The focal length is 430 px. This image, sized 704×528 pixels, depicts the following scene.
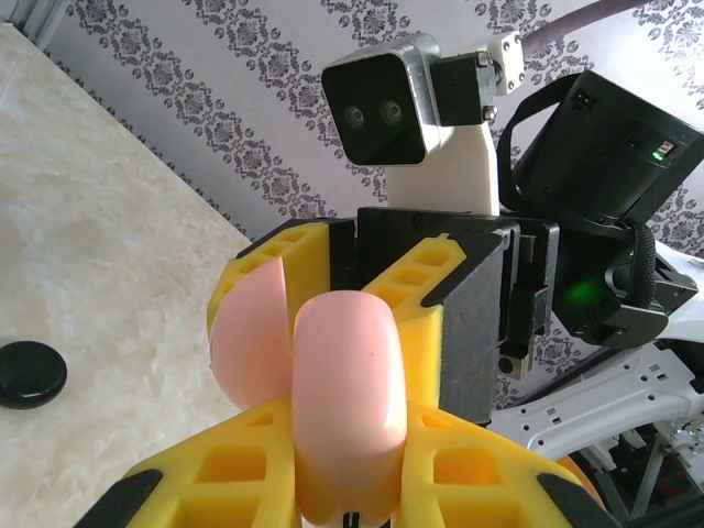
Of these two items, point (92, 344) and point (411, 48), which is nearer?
point (411, 48)

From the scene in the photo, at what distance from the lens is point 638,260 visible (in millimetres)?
222

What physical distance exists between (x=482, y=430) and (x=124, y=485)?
5.7cm

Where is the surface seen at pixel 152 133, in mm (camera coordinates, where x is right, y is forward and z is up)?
(-304, 679, 212)

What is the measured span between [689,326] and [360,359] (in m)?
0.336

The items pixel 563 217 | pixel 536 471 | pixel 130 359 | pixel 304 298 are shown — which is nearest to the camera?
pixel 536 471

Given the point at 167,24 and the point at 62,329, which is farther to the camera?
the point at 167,24

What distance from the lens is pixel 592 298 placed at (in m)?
0.235

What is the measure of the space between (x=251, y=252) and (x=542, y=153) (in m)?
0.144

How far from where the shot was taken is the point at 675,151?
185mm

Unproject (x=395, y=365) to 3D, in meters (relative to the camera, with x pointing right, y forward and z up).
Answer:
(0.009, 0.075, -0.017)

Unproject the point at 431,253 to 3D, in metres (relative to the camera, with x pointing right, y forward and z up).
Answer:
(0.027, 0.134, 0.004)

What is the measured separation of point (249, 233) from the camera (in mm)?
730

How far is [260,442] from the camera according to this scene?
0.232ft

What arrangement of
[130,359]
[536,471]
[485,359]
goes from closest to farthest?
[536,471]
[485,359]
[130,359]

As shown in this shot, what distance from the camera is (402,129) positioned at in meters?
0.158

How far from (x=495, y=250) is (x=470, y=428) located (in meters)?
0.065

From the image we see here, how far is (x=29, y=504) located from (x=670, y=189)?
1.316ft

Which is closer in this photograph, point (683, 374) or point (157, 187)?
point (683, 374)

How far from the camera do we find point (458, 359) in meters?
0.118

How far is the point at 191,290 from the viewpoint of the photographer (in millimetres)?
494

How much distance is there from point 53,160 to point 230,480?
51.5 centimetres

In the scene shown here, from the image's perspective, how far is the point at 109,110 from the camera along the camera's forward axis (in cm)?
67.3
